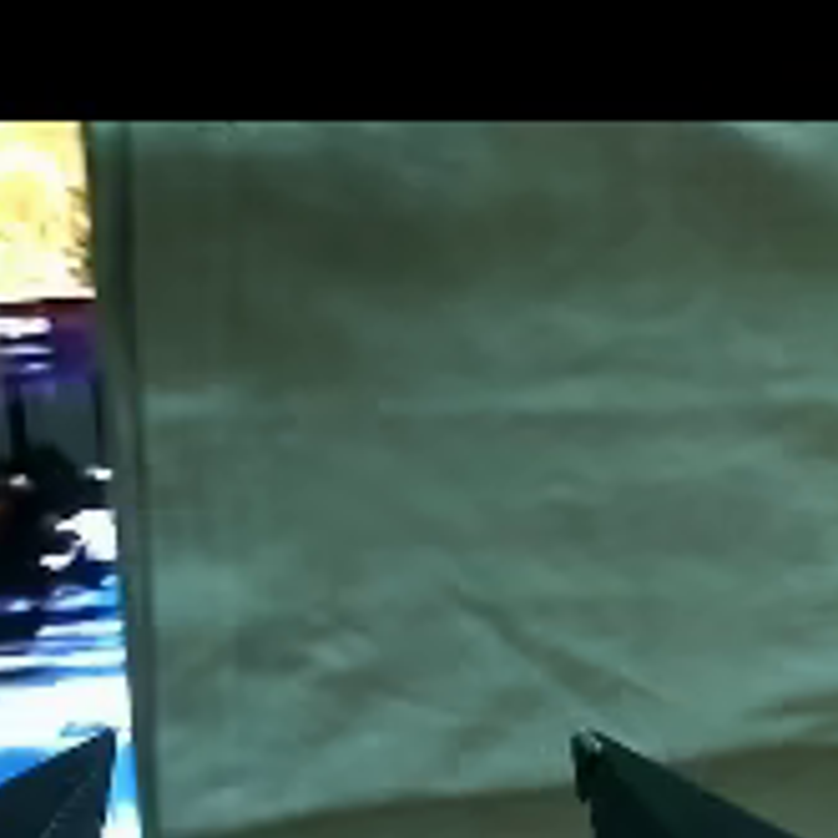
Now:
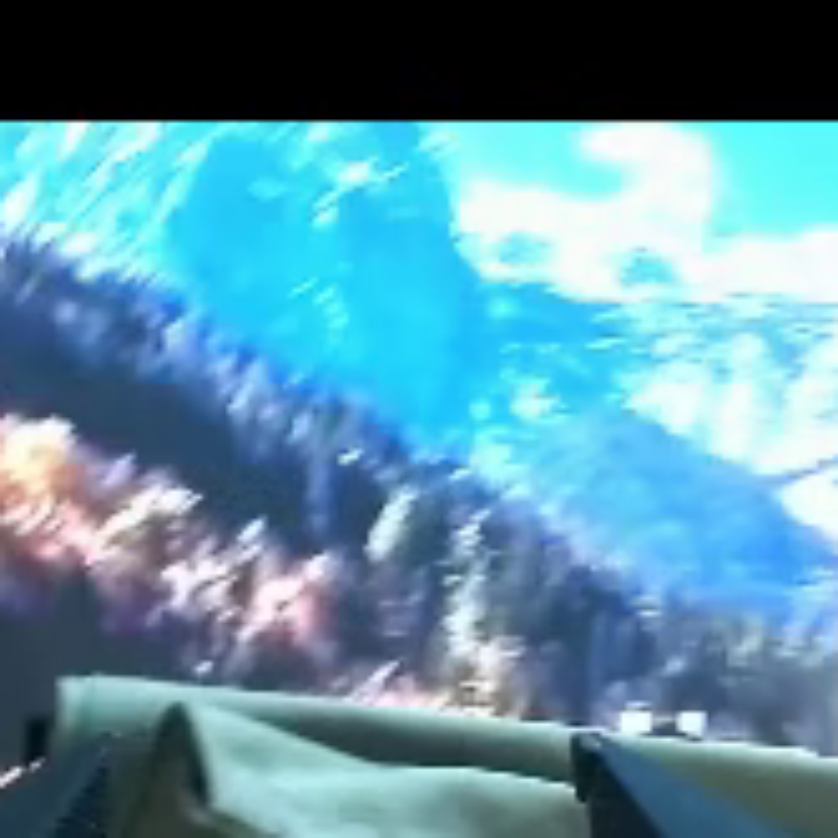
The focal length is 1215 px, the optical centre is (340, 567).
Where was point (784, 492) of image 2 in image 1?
out of view
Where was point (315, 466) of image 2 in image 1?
out of view
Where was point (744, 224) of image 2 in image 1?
out of view
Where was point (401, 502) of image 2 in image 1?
out of view
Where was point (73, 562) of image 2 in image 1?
out of view
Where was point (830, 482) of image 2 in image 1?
out of view
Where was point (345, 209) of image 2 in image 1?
out of view
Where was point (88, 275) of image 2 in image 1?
out of view
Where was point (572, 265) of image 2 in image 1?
out of view
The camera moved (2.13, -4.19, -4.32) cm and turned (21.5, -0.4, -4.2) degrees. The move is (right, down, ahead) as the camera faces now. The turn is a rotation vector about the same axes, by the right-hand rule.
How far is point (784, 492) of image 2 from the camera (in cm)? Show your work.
In image 1: out of view, so can't triangulate
Depth by eye ≈ 41.6 cm
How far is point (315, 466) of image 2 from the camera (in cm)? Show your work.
In image 1: out of view, so can't triangulate
Depth by eye ≈ 38.3 cm
